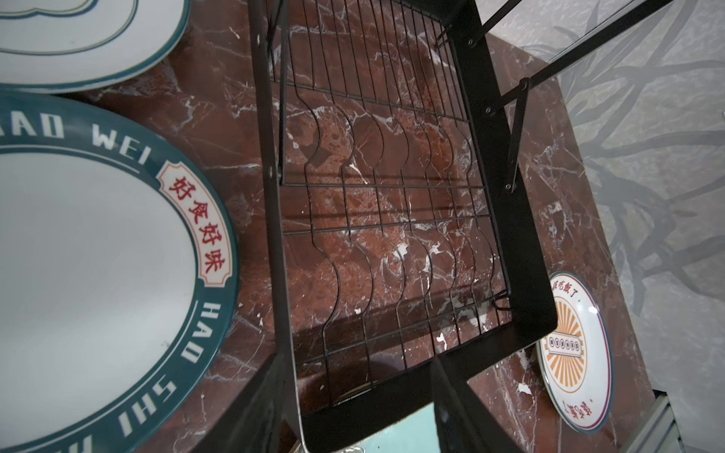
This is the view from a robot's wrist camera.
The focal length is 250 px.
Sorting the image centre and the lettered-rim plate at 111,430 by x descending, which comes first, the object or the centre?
the centre

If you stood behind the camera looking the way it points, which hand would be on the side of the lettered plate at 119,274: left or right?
left

